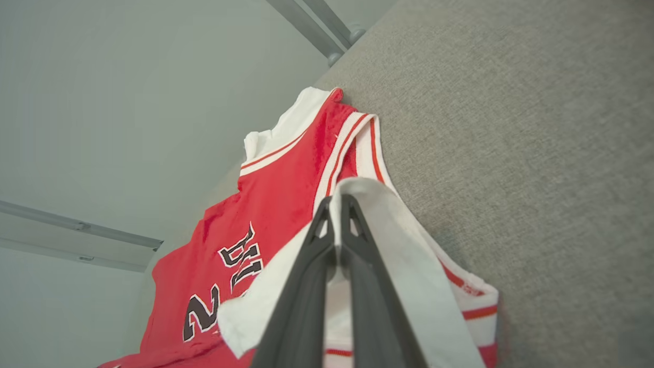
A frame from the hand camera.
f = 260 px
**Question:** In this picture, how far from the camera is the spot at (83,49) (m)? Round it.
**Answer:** 0.51 m.

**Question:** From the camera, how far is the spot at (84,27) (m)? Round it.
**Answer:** 0.49 m.

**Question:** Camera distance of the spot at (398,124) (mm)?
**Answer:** 186 mm.

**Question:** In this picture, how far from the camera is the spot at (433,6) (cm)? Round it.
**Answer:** 22 cm.

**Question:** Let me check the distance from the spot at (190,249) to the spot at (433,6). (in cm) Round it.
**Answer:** 38 cm.

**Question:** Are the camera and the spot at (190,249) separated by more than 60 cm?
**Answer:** Nope.

